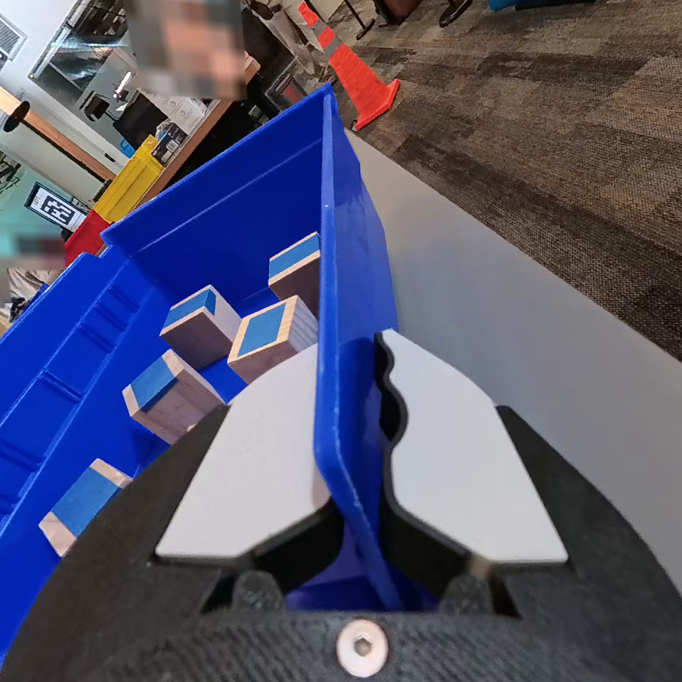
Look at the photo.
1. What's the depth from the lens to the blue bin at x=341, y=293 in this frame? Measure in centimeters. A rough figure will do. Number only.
12
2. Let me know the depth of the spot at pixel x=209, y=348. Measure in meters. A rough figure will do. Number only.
0.30
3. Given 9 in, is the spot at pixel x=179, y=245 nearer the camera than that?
No.
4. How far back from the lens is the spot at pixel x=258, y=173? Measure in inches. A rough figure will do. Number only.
12
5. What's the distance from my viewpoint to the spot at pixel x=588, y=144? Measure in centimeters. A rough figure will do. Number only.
128
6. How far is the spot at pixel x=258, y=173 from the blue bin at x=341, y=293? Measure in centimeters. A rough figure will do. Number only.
22
